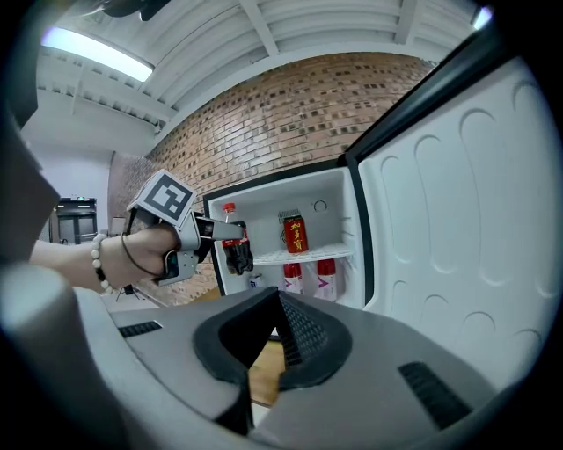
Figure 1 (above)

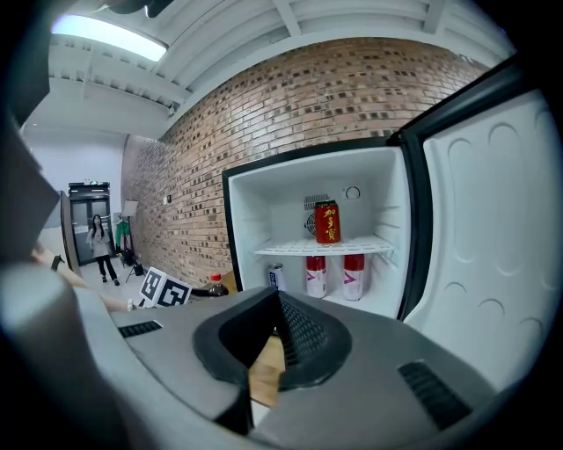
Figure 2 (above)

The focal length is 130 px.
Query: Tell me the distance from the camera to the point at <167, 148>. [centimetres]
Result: roughly 128.2 centimetres
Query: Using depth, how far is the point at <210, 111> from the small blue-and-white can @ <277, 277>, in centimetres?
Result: roughly 147.2 centimetres
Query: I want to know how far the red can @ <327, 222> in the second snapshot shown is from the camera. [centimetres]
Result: roughly 31.5 centimetres
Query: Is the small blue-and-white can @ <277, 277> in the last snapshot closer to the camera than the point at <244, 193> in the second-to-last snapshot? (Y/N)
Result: N
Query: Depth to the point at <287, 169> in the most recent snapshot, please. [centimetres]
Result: roughly 28.7 centimetres
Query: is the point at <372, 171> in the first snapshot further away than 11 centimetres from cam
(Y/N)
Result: Y
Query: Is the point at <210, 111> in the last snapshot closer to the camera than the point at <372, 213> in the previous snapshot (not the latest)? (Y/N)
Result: N
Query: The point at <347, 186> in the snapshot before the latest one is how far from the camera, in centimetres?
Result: roughly 26.7 centimetres
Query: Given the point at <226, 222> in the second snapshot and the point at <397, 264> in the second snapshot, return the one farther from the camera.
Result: the point at <226, 222> in the second snapshot
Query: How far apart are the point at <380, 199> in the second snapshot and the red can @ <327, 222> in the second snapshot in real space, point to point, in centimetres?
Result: roughly 15.5 centimetres
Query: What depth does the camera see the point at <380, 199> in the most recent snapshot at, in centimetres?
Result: roughly 29.5 centimetres
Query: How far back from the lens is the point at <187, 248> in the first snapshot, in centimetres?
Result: roughly 16.5 centimetres
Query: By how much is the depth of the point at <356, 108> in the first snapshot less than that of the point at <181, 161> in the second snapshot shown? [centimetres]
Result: 52.5 centimetres
